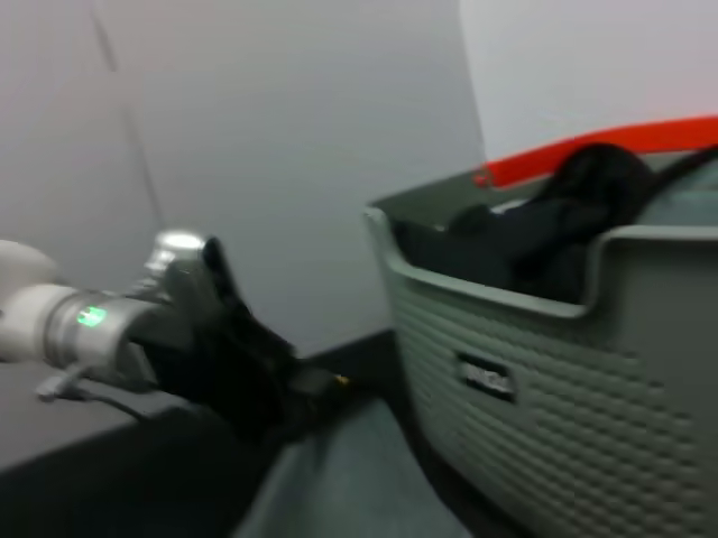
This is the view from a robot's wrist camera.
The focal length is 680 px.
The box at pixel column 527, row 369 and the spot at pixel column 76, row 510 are 420 mm apart.
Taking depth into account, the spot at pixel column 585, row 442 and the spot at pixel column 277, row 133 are 516 mm apart.
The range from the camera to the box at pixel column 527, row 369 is 339 mm.
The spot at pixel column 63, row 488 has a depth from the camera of 608 mm.
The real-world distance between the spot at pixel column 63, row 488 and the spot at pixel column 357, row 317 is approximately 349 mm.
